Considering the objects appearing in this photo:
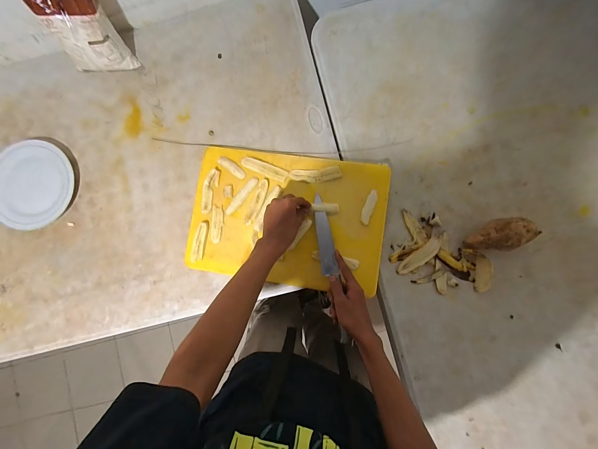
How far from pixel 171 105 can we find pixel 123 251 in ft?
1.252

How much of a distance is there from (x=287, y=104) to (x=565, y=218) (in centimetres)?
68.8

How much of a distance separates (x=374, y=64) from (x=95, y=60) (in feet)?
2.153

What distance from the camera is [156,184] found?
628 millimetres

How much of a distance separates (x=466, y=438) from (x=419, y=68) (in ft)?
2.710

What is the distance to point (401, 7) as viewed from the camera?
1.983 feet

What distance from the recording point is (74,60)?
0.614 metres

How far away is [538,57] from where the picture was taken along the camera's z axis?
59.7 centimetres

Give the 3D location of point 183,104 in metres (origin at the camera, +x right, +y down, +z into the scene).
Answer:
(-0.293, -0.304, 0.639)

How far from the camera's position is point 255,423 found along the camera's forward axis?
1.124 ft

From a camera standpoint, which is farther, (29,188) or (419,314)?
(29,188)

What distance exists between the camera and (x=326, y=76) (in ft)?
2.016

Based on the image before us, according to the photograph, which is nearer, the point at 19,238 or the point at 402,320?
the point at 402,320

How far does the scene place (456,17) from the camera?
0.600m

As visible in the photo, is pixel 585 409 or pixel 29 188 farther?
pixel 29 188

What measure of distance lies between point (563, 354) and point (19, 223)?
4.247 feet

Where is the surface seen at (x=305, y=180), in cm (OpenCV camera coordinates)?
(1.6, -10.2, 58.3)

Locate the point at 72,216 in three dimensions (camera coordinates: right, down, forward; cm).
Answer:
(-57.0, -2.0, 63.5)

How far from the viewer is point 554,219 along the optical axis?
568mm

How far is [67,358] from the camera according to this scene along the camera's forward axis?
1.323 meters

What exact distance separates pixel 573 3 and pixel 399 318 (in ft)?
2.761
